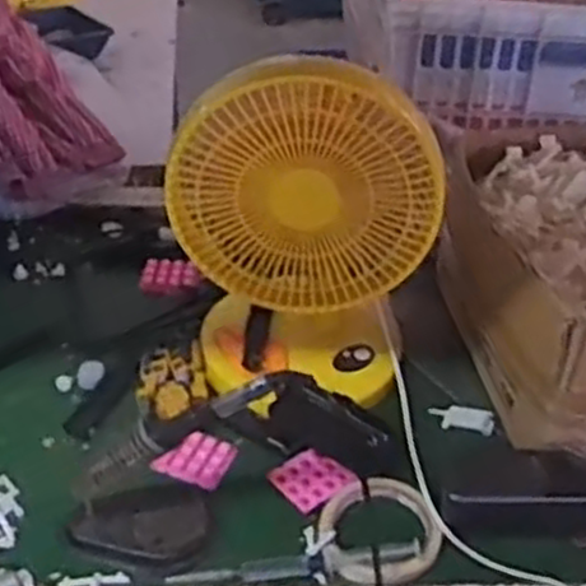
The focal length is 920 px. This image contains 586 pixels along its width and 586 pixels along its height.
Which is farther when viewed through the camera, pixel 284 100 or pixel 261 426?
pixel 261 426

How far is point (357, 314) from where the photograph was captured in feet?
2.924

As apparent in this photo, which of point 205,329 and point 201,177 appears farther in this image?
point 205,329

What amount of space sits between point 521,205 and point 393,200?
0.192 meters

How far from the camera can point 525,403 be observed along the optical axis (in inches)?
30.62

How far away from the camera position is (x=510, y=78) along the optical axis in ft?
4.423

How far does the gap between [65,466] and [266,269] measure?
24.1 cm

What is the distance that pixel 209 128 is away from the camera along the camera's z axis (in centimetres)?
69.1

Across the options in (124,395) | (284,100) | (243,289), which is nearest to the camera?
(284,100)

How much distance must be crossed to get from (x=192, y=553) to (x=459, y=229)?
38.7 centimetres

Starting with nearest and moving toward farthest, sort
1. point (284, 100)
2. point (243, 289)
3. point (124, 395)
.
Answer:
point (284, 100) → point (243, 289) → point (124, 395)

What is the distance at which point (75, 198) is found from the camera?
1.081 m

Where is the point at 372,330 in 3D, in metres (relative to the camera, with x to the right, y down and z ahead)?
(0.078, 0.036, 0.887)

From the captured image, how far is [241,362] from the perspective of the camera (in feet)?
2.830

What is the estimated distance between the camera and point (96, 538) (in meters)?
0.722

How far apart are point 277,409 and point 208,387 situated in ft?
0.230

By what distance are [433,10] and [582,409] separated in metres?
0.712

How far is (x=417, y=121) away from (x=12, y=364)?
456mm

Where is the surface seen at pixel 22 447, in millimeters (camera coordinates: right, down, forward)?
(-231, 132, 806)

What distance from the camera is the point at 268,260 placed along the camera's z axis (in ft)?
2.506

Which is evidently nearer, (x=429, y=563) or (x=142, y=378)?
(x=429, y=563)

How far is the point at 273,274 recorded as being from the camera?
770 millimetres

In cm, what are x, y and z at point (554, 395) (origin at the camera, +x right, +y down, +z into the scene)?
(21.3, 8.3, 73.7)
